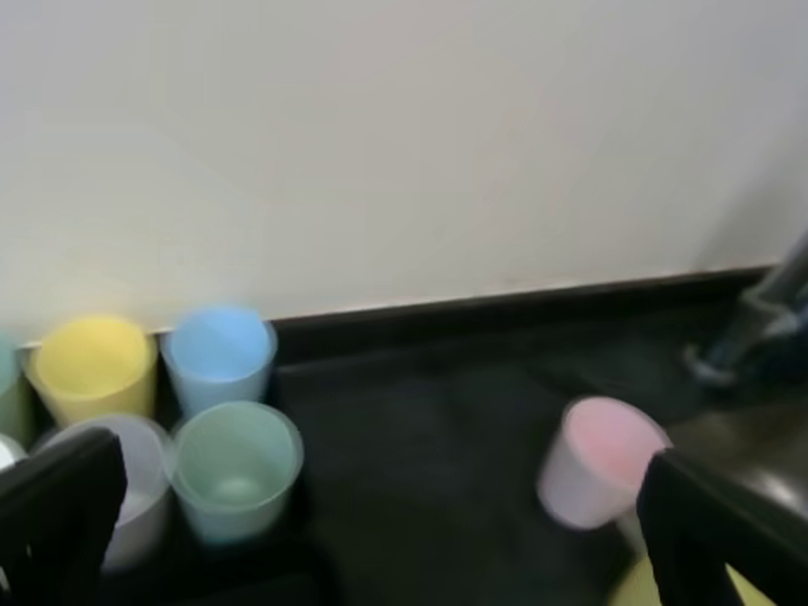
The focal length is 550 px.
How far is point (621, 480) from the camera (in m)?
0.401
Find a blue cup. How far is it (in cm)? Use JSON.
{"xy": [217, 347], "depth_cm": 41.0}
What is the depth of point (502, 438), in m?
0.483
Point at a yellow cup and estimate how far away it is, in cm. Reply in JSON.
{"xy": [93, 359], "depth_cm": 37.6}
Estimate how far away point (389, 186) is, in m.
0.414
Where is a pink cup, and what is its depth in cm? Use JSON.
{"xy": [610, 438], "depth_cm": 41.2}
